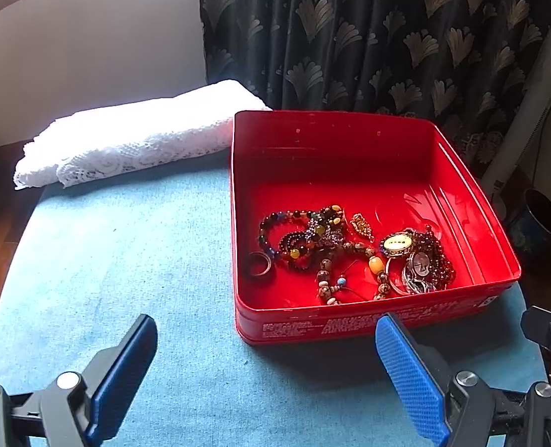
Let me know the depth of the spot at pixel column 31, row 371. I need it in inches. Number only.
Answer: 7.2
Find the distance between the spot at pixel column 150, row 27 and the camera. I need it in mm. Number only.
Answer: 755
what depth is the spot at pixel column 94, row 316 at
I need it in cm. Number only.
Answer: 22.8
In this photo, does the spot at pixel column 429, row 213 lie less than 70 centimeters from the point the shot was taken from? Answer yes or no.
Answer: Yes.
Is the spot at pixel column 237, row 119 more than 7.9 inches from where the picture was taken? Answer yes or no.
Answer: Yes.
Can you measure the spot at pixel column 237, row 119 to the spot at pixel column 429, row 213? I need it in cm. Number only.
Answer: 24.7
